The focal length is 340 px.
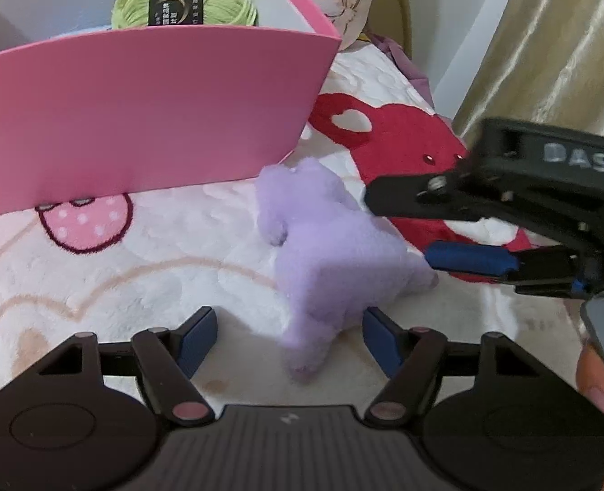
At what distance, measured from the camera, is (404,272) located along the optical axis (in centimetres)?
18.1

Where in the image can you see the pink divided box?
(125, 119)

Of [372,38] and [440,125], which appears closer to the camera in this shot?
[440,125]

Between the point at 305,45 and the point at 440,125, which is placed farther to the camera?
the point at 440,125

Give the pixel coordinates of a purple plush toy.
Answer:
(319, 262)

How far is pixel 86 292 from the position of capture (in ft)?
0.497

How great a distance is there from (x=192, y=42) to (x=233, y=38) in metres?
0.018

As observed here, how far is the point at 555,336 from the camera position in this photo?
220mm

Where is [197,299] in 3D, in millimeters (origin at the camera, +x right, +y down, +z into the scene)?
(-54, 28, 169)

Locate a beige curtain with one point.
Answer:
(554, 36)

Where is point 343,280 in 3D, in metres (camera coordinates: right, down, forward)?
(0.020, 0.017, 0.165)

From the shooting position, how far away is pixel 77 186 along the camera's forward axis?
16.0 centimetres

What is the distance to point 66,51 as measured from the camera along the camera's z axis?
0.307ft

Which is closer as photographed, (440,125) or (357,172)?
(357,172)

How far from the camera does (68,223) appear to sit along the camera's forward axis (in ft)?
0.537

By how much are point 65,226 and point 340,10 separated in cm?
35.8

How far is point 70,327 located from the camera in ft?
0.456

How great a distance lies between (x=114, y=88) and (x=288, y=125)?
0.100 m

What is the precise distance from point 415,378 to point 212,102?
0.148 meters

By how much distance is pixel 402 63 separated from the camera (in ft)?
1.262
